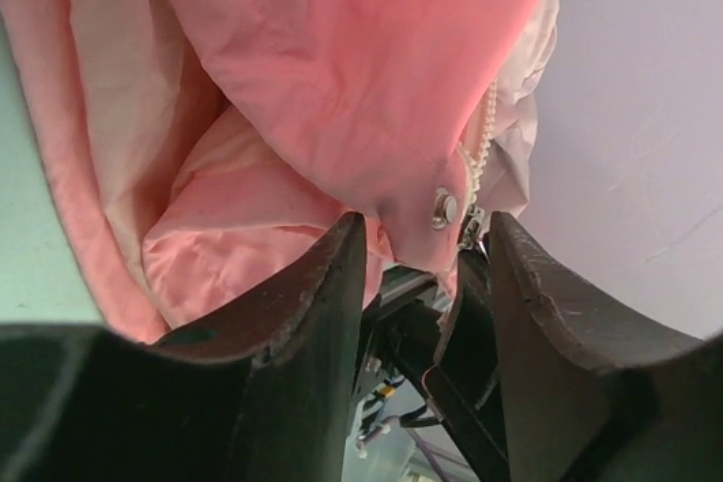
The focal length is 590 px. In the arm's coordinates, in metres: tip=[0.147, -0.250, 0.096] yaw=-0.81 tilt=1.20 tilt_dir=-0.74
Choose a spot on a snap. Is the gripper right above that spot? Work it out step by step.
Snap: at (443, 209)
Spot straight below the gripper: (386, 213)
Offset right in the image ~ 0.003 m
Offset up in the image ~ 0.005 m
Image right, in the arm's axes = (cos(yaw), sin(yaw)) = (cos(-0.81), sin(-0.81)) = (0.689, -0.724)
Image up, in the arm's axes = (-sin(yaw), cos(yaw)) = (0.724, 0.689)
Move = offset right * image right + offset up * image up = 0.003 * (0.689, -0.724) + 0.005 * (0.724, 0.689) = (0.006, 0.001) m
New position = tip + move = (0.147, -0.250) + (0.006, 0.001) = (0.153, -0.249) m
Distance to move = sqrt(0.006**2 + 0.001**2) = 0.006 m
Lined up (within 0.02 m)? 0.006 < 0.02, so yes
